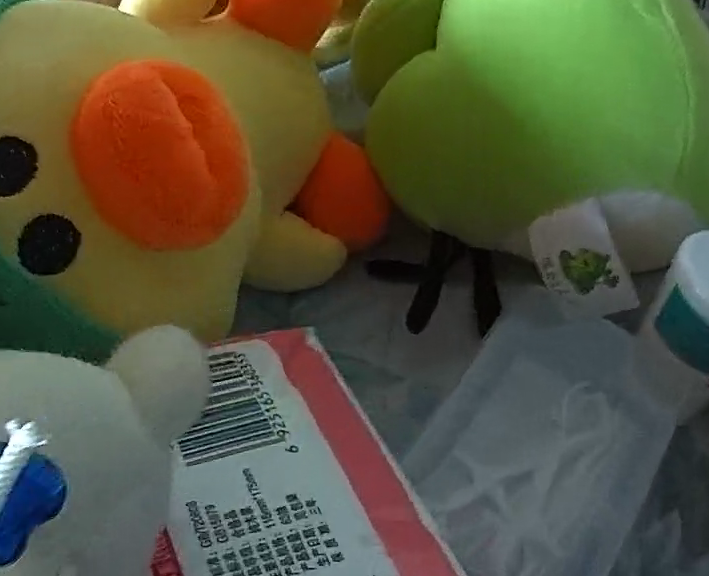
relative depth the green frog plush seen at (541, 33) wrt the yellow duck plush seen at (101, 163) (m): 0.044
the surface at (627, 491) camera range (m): 0.163
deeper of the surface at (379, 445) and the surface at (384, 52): surface at (384, 52)
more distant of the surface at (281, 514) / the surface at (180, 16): surface at (180, 16)
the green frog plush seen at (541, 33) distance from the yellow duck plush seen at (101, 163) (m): 0.122
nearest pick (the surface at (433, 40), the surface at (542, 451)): surface at (542, 451)
